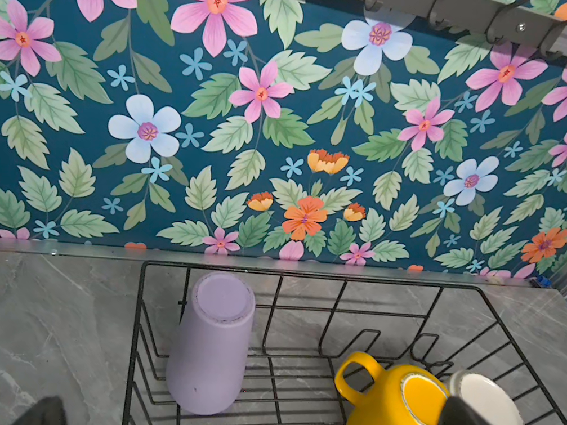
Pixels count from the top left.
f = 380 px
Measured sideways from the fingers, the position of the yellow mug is 0.130 m to the right.
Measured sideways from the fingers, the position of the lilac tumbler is 0.037 m to the left.
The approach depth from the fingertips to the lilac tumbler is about 0.192 m.
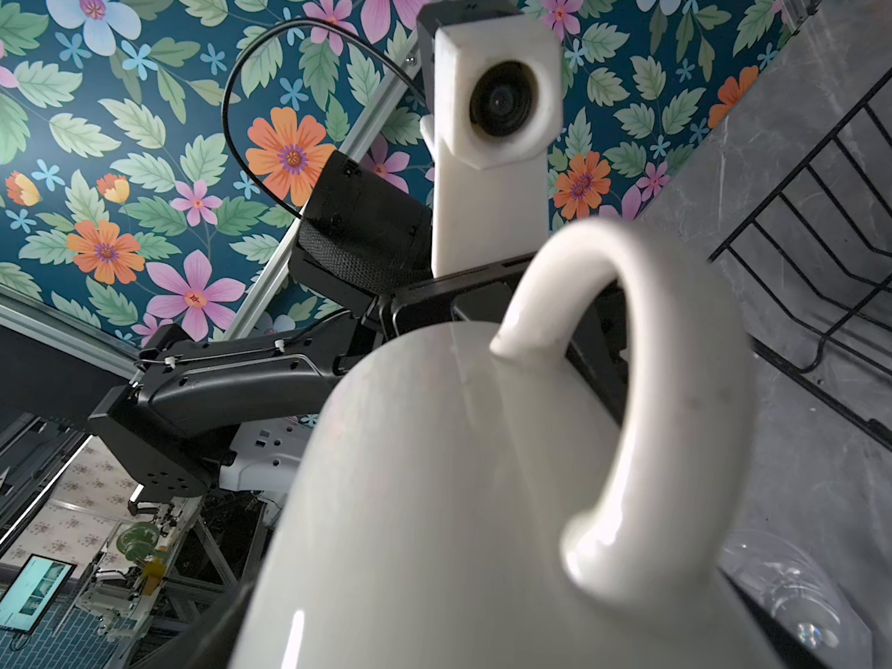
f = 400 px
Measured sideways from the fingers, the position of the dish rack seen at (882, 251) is 0.344 m to the right.
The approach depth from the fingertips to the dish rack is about 0.273 m.
